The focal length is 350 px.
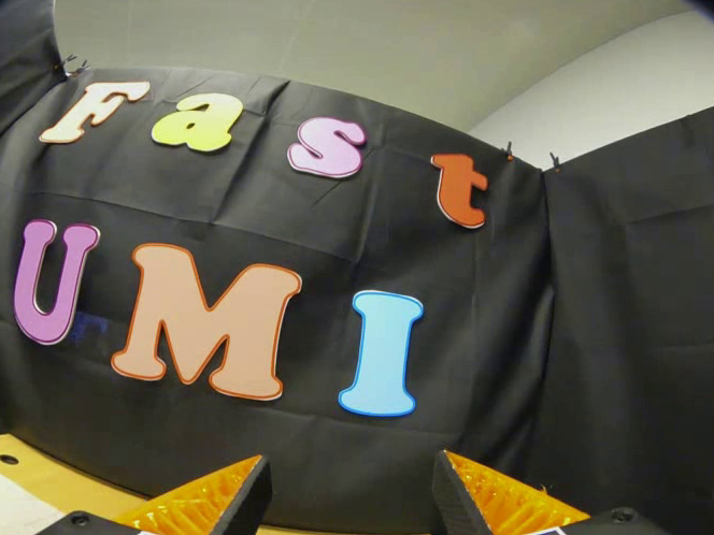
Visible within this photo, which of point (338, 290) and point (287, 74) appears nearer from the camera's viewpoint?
point (338, 290)

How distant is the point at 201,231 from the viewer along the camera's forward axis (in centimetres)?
74.2

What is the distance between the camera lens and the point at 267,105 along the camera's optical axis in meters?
0.90

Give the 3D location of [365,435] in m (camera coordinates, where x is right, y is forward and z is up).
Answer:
(0.019, 0.673, -0.414)

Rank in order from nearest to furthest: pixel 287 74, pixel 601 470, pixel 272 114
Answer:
pixel 601 470 < pixel 272 114 < pixel 287 74

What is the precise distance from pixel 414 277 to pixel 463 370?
0.946ft

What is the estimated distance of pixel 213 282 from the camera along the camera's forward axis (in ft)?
2.36

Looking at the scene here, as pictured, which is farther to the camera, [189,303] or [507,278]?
[507,278]

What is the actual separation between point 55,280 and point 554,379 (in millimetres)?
1346

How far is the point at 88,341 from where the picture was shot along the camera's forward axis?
1.974 feet

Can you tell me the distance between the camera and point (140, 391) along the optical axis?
621 millimetres

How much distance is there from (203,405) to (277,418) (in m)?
0.17

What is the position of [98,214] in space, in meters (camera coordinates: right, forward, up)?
(-0.620, 0.662, 0.172)

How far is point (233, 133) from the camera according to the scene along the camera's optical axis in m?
0.84

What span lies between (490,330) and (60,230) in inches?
44.72

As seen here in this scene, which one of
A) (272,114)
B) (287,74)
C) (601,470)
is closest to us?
(601,470)

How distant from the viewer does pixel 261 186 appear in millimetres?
830

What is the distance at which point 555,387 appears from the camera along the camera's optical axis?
2.637ft

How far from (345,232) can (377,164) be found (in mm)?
279

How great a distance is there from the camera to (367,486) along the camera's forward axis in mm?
624

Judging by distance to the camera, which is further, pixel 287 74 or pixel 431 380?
pixel 287 74

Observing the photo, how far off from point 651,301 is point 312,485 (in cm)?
98.7

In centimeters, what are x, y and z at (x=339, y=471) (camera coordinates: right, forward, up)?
(-3.8, 63.2, -50.0)
